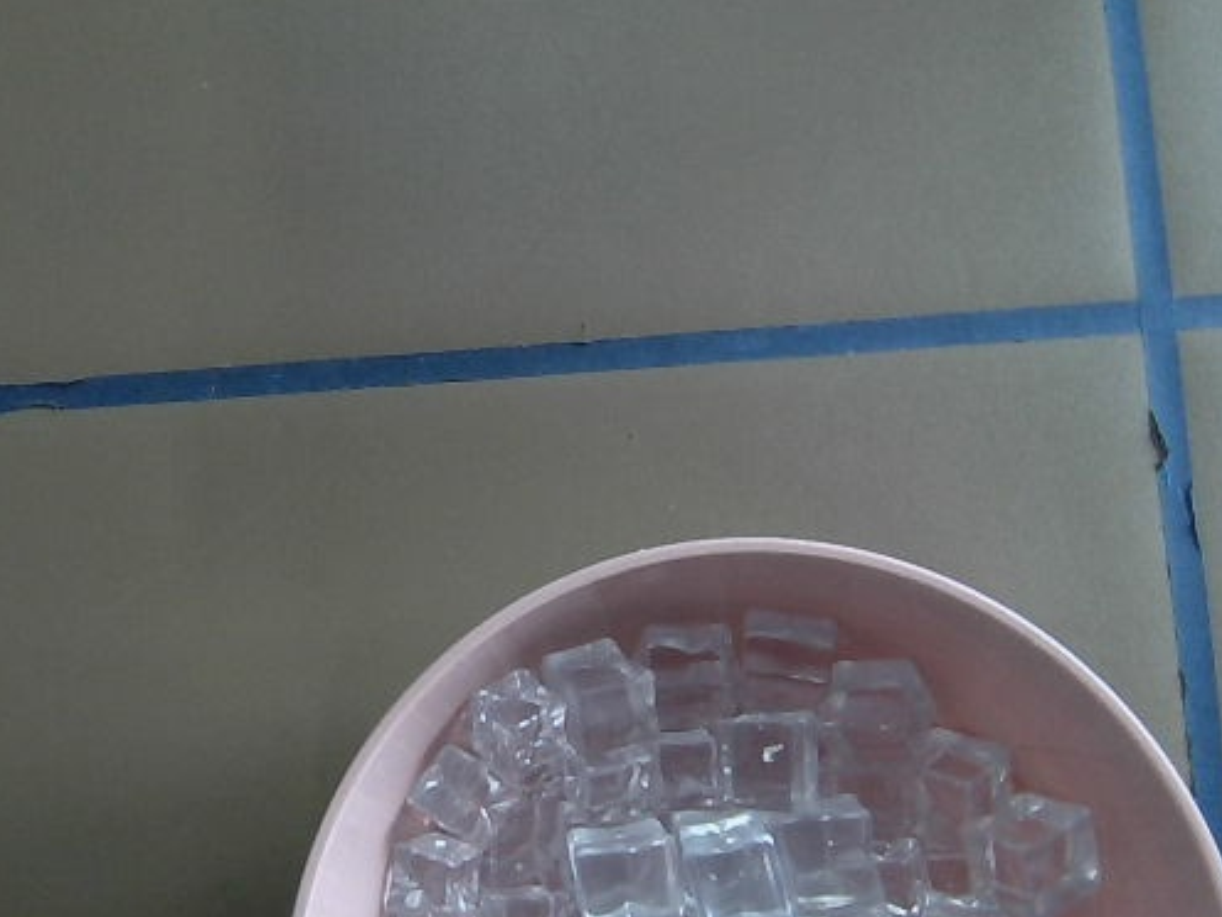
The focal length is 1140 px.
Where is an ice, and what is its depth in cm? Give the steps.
Location: (1033, 854)
Endpoints: (988, 886), (1092, 819)
Size in the image = √((1092 - 988)² + (886 - 819)²) = 124 px
True size ≈ 2.9 cm
Depth = focal length · true size / size in the image = 1140 · 2.9 / 124 = 26.7 cm
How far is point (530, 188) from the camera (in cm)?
36.2
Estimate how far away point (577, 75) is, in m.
0.36
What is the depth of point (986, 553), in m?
0.34
